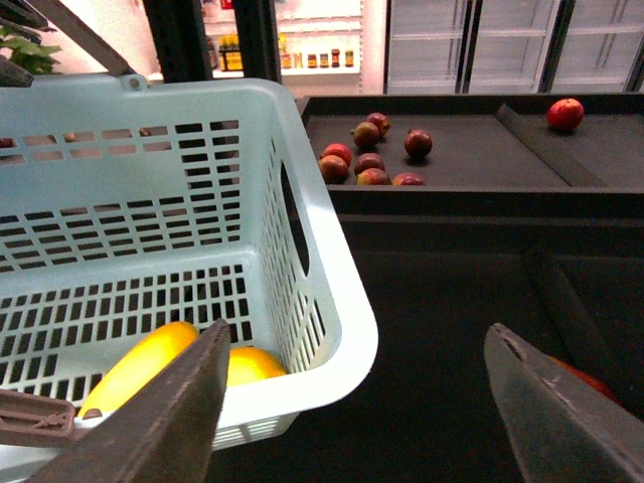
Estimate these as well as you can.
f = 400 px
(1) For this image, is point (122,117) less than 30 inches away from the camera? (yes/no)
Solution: Yes.
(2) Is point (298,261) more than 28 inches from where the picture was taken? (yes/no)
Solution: No.
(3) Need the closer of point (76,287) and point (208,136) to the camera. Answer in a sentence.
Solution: The nearer one is point (208,136).
